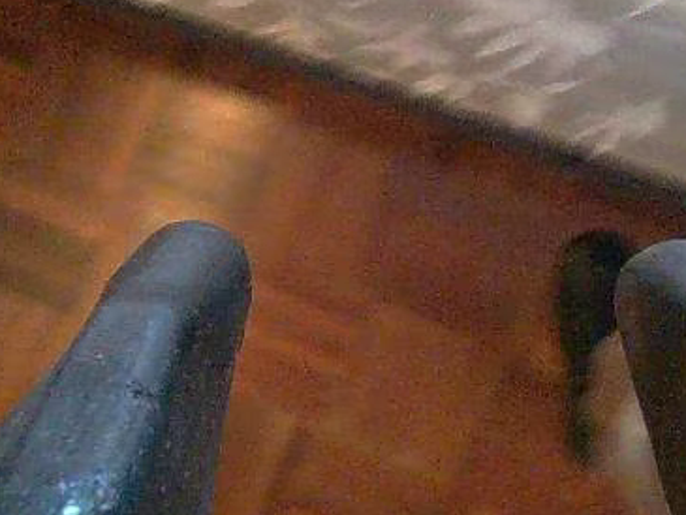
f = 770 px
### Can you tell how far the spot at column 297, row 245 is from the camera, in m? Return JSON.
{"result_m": 0.682}

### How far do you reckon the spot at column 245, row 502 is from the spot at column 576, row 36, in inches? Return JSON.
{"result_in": 20.8}

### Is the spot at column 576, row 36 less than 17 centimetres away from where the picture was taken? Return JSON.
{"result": false}

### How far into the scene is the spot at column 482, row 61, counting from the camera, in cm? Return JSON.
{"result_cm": 35.8}

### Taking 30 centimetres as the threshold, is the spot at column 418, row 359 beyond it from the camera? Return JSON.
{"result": true}

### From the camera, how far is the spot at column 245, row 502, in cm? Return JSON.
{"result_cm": 69.0}

